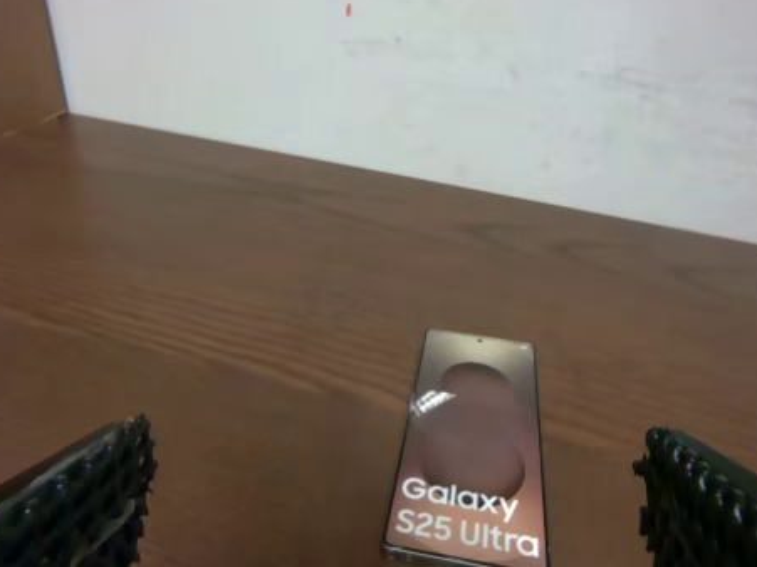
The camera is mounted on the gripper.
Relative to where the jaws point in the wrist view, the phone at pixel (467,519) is 15.2 cm down.
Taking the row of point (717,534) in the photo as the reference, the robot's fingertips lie above it.
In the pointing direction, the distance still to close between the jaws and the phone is 11.0 cm.
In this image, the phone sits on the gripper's right.
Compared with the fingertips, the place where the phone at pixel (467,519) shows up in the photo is lower.
